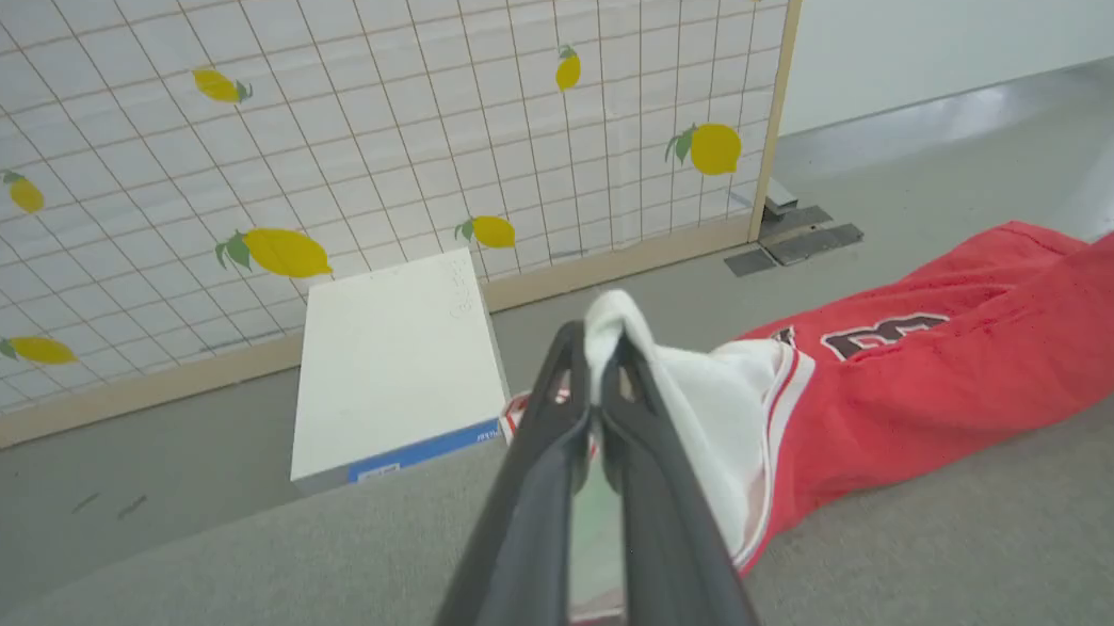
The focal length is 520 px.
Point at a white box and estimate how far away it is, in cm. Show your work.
Location: (401, 372)
Opposite edges: (299, 393), (495, 343)
Span in pixels = √((495 - 299)² + (393 - 343)²) = 202 px
Physical span ≈ 23.1 cm
Distance = focal length × physical span / span in pixels = 520 × 23.1 / 202 = 59.5 cm
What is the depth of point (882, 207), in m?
0.94
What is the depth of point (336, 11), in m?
0.50
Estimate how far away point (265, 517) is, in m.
0.28
